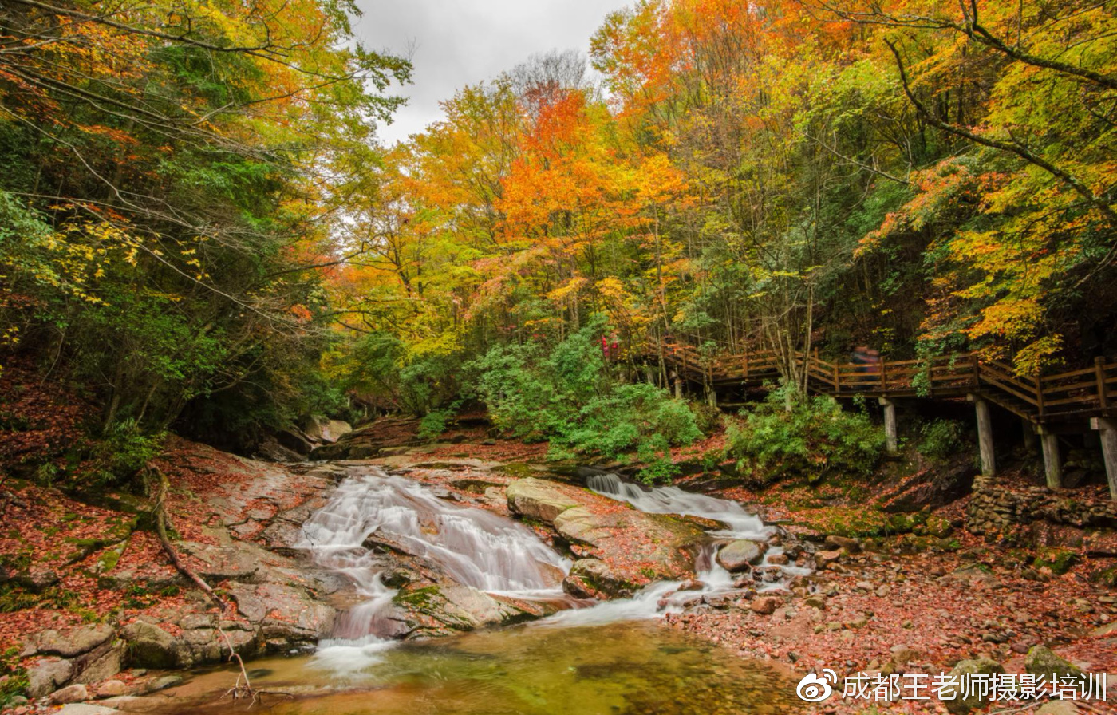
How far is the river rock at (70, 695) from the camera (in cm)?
439.6
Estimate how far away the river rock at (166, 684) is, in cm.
490.6
